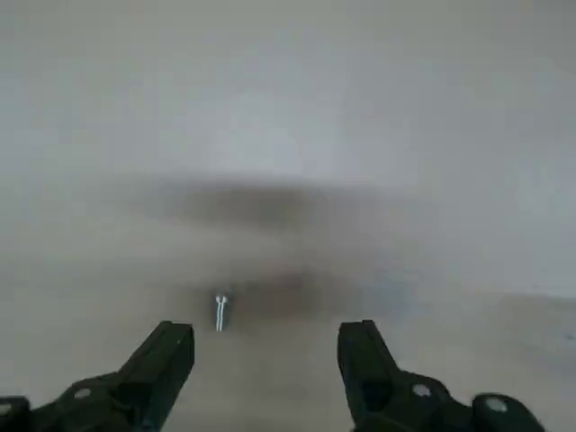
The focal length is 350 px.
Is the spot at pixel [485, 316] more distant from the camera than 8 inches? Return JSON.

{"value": true}

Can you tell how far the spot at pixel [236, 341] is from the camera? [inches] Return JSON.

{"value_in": 10.6}

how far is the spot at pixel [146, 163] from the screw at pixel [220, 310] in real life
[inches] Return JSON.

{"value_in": 4.8}

